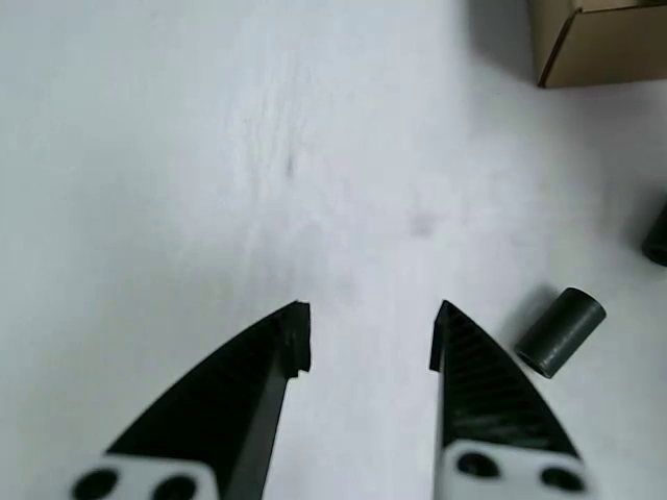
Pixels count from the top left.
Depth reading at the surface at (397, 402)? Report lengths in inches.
The depth is 7.8 inches.

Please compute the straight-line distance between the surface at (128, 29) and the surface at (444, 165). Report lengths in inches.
About 7.9 inches, straight-line.

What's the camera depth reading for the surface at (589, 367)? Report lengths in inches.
It's 7.5 inches away.

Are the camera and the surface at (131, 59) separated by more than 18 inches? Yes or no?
no

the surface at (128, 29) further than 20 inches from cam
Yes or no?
no

